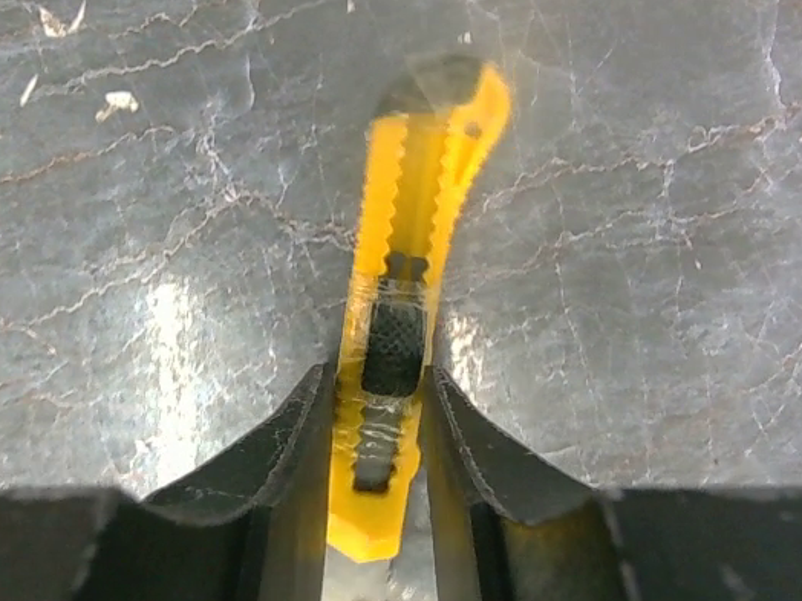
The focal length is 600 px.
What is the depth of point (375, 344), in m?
0.15
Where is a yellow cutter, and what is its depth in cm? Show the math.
Location: (440, 121)
Edge pixels: (332, 544), (456, 55)
Span in the image = sqrt((456 - 332)**2 + (544 - 55)**2) = 504 px
Actual span ~ 13.0 cm
Depth = focal length * actual span / span in the image = 600 * 13.0 / 504 = 15.5 cm
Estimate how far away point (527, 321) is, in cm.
15.8
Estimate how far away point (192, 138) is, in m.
0.15
